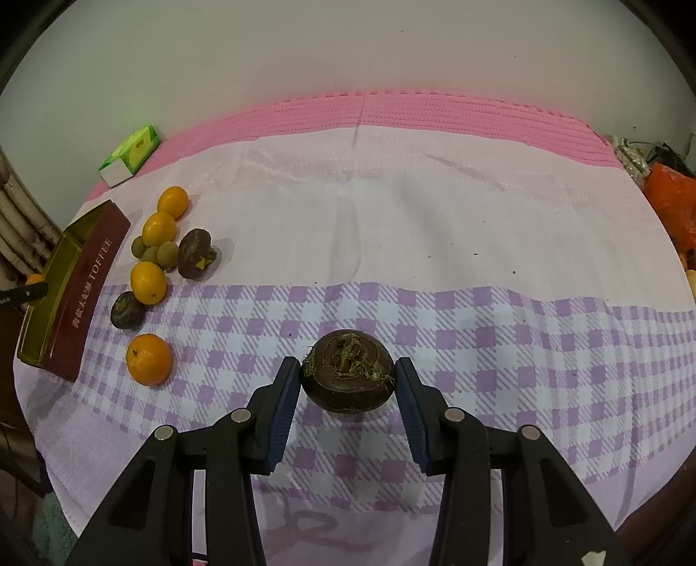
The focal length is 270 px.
[INFO] foreground pick, the dark brown round fruit vs the purple checked cloth: dark brown round fruit
[INFO] the dark brown round fruit est. width (inches): 1.5
